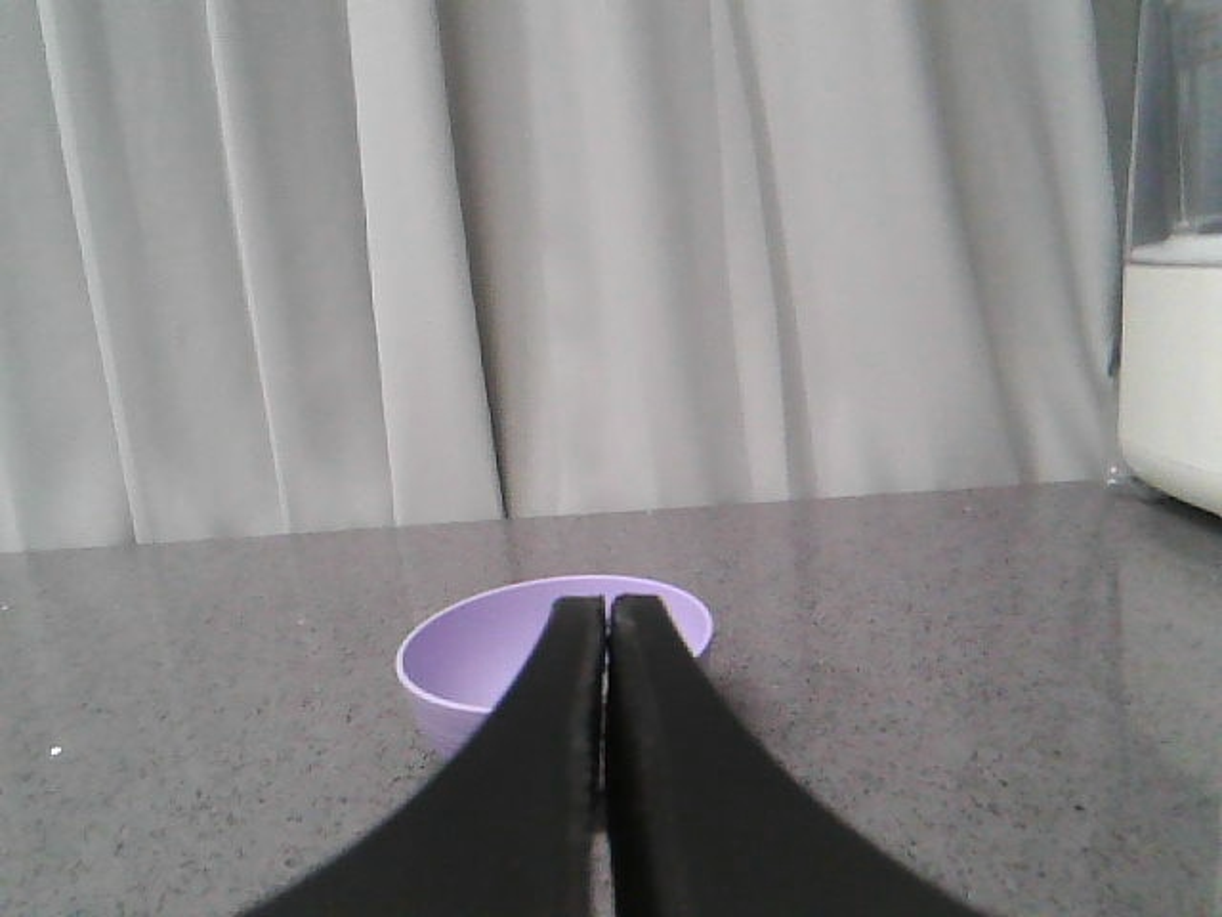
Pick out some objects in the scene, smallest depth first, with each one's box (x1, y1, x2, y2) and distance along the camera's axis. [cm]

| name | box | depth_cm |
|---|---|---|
| purple bowl | [395, 575, 712, 757] | 43.6 |
| white appliance | [1119, 0, 1222, 514] | 59.7 |
| white curtain | [0, 0, 1117, 550] | 76.0 |

